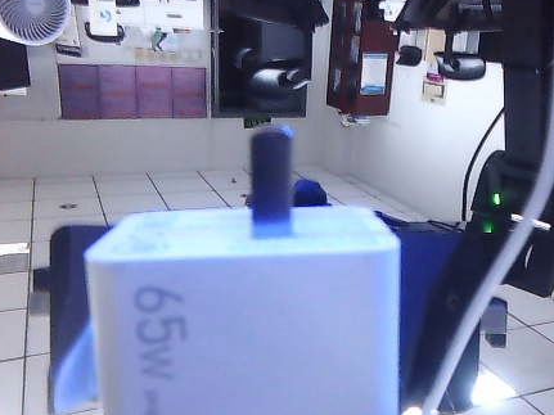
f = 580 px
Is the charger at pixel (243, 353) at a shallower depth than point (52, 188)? yes
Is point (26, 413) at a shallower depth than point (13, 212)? yes
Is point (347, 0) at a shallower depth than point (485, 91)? no
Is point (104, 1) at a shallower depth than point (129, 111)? yes
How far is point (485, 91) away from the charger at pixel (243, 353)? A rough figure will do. 5.0 m
